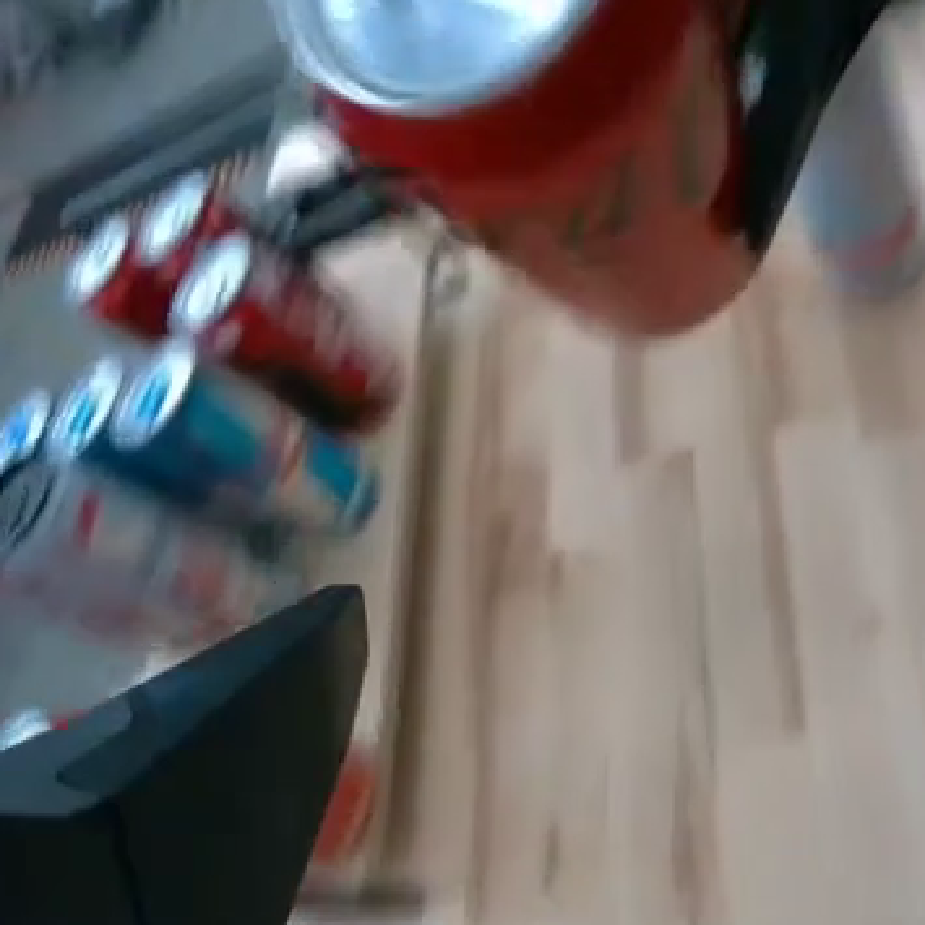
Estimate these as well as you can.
Find the depth of the blue canned beverage @ x=199, y=426. Use a full sentence. Answer: The z-distance from the camera to the blue canned beverage @ x=199, y=426 is 397 mm.
how far left-right is the blue canned beverage @ x=199, y=426 relative to the hand
Use a full sentence. Answer: The arm's lateral step to align the jaws with the blue canned beverage @ x=199, y=426 is 188 mm to the left.
How far must the jaws travel forward to reach the level of the red can @ x=264, y=316? Use a full sentence. Answer: The gripper's remaining advance to be level with the red can @ x=264, y=316 is 338 mm.
Gripper needs to go left or right to reach the red can @ x=264, y=316? Use a full sentence. Answer: Relative to the end effector, the red can @ x=264, y=316 falls on the left.
